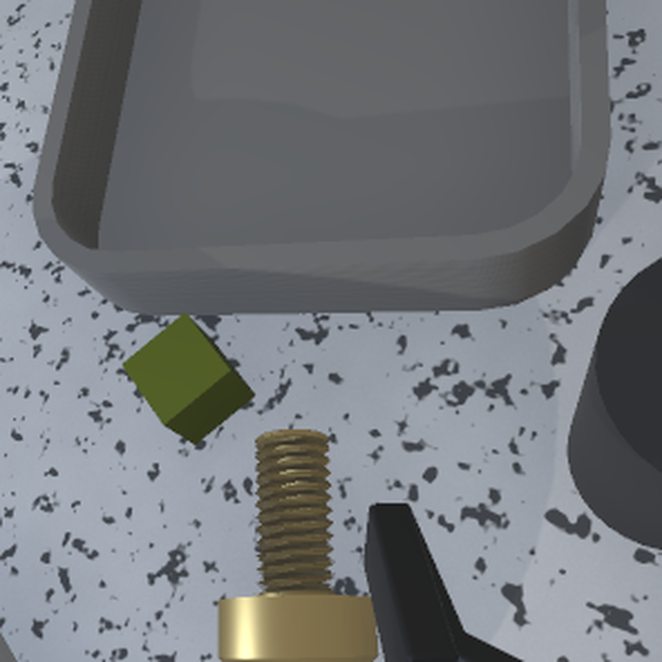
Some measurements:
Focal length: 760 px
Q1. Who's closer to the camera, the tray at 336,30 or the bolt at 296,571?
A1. the bolt

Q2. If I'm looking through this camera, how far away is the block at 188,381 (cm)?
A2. 20.6 centimetres

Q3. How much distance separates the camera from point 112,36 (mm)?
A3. 269 millimetres

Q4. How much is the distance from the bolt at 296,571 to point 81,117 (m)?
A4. 0.163 metres

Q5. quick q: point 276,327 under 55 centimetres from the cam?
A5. yep

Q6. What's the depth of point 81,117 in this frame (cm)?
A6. 24.8 centimetres

